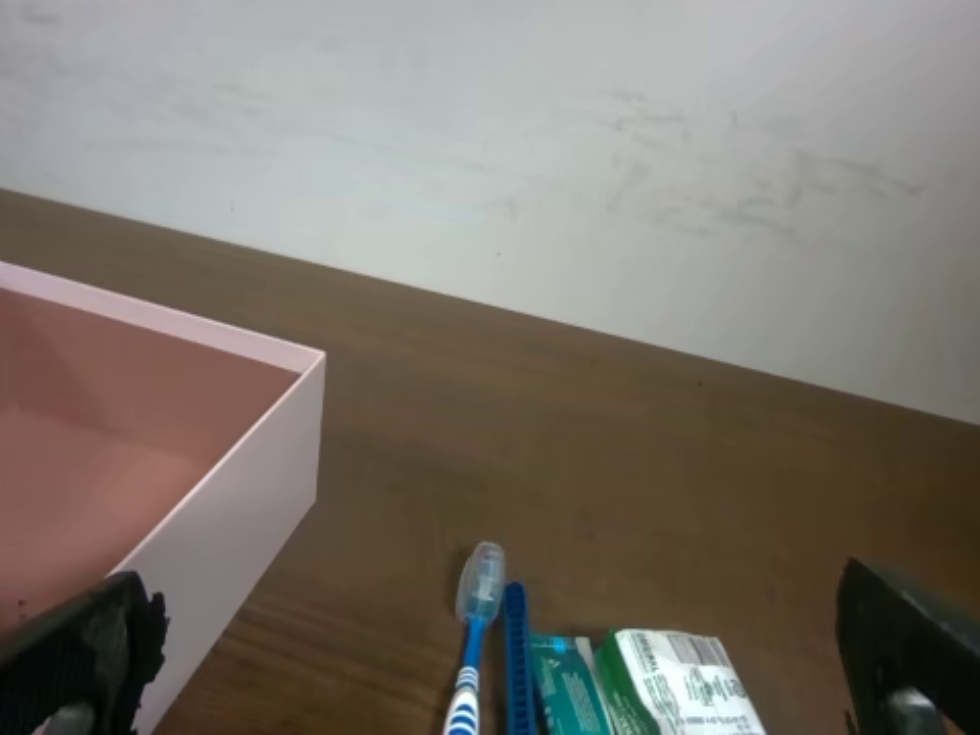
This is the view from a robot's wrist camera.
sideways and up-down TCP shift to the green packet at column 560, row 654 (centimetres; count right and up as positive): (+4, -17)
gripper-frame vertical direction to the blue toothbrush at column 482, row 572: down
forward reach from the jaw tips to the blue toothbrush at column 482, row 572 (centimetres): 17
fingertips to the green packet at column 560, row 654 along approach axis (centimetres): 14
